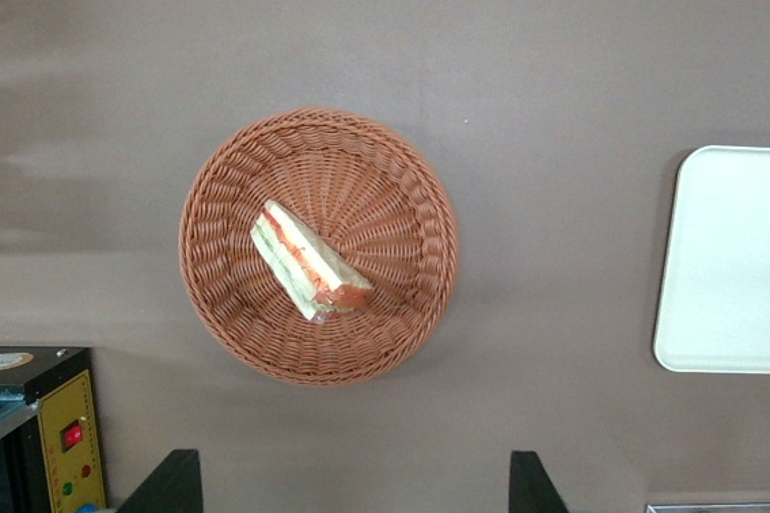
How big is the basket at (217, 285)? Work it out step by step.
Real size: about 29.1 cm
Opposite edges: (179, 247), (456, 247)
Size in the image = 456 - 179 = 277 px
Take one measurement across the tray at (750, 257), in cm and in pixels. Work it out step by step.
Real size: about 26.7 cm
Opposite edges: (740, 372), (746, 147)
Size in the image = sqrt((746 - 740)^2 + (372 - 147)^2) = 225 px
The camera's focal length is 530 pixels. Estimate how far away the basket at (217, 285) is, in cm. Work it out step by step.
Depth = focal length * real size / size in the image = 530 * 29.1 / 277 = 55.7 cm
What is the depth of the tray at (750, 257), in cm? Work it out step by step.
Depth = focal length * real size / size in the image = 530 * 26.7 / 225 = 62.9 cm
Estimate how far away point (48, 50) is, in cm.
56.0
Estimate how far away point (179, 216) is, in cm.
59.9
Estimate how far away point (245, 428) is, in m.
0.66
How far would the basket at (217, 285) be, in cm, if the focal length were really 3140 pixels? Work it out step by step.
Depth = focal length * real size / size in the image = 3140 * 29.1 / 277 = 329.9 cm
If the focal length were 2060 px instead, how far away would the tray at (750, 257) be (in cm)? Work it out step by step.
Depth = focal length * real size / size in the image = 2060 * 26.7 / 225 = 244.5 cm
